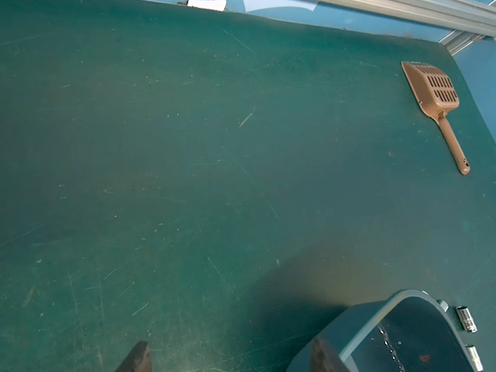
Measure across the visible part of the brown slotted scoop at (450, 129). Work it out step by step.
True span ≈ 17.4 cm
Edges: (421, 63), (469, 170)
Apparent span = √((469 − 421)² + (170 − 63)²) = 117 px
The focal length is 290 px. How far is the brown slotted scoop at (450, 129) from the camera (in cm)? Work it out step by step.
Distance = focal length × true span / apparent span = 290 × 17.4 / 117 = 43.1 cm
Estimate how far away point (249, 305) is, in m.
0.23
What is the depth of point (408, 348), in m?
0.27
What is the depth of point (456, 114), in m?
0.51
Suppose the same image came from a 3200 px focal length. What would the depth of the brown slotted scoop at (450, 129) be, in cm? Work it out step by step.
Distance = focal length × true span / apparent span = 3200 × 17.4 / 117 = 475.9 cm
